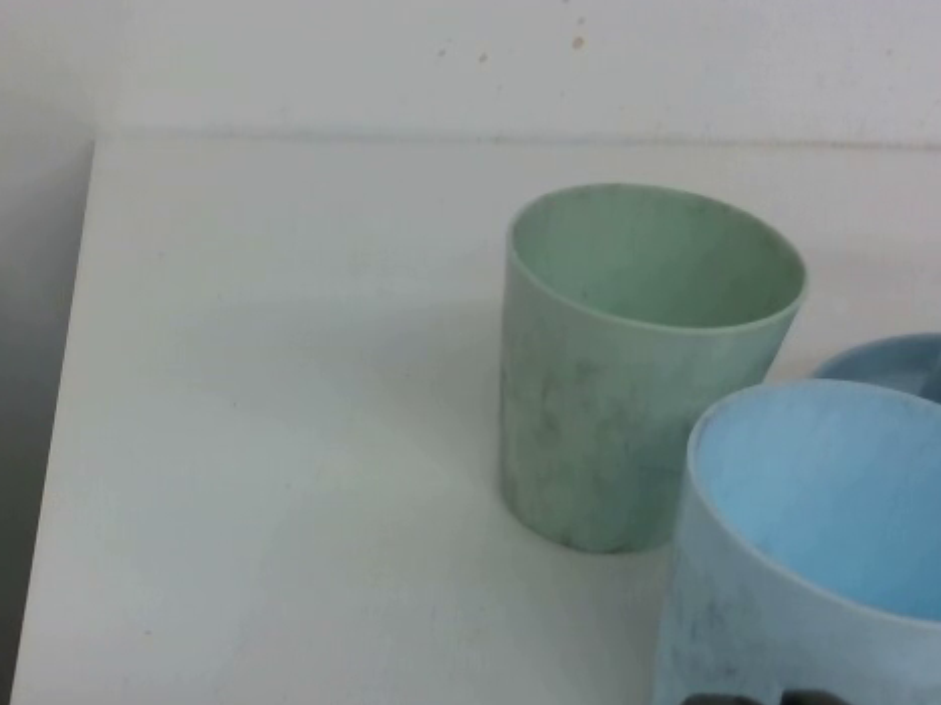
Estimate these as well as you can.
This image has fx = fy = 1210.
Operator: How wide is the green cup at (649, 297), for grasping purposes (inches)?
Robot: 2.7 inches
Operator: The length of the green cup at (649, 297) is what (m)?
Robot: 0.108 meters
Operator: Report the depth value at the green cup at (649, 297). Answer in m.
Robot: 0.376 meters
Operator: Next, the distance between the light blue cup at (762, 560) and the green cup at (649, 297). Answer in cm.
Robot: 15.3 centimeters
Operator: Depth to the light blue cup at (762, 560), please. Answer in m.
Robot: 0.242 meters
